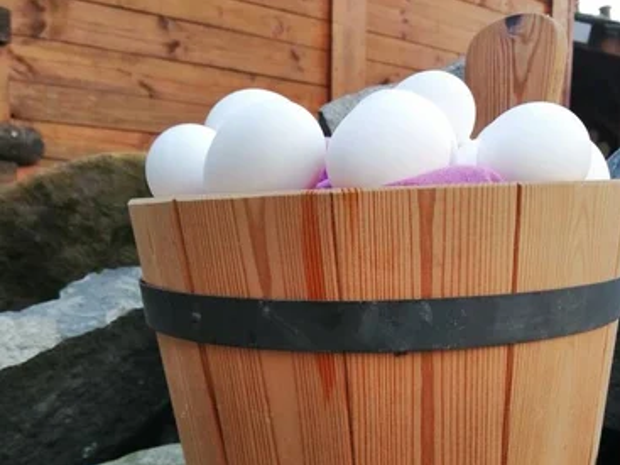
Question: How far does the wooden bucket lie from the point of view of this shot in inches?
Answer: ~23.5 inches

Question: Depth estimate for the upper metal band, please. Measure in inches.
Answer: ~23.0 inches

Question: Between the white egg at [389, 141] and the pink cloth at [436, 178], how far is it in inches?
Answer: ~1.0 inches

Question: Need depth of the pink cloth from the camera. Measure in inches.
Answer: ~23.8 inches

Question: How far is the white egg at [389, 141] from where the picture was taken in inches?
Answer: ~23.8 inches

